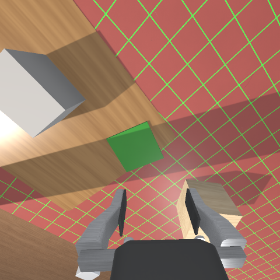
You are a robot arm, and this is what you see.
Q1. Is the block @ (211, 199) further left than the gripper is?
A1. no

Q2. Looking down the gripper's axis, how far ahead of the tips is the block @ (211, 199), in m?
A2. 0.046 m

